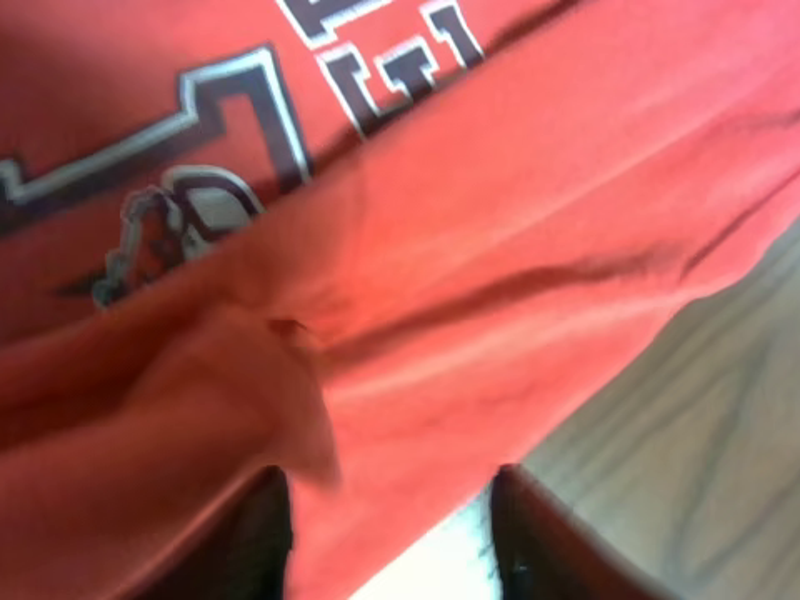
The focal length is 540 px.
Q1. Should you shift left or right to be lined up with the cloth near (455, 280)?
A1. I'd say right.

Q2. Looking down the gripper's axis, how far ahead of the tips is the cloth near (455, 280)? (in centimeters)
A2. It's 8.8 cm.

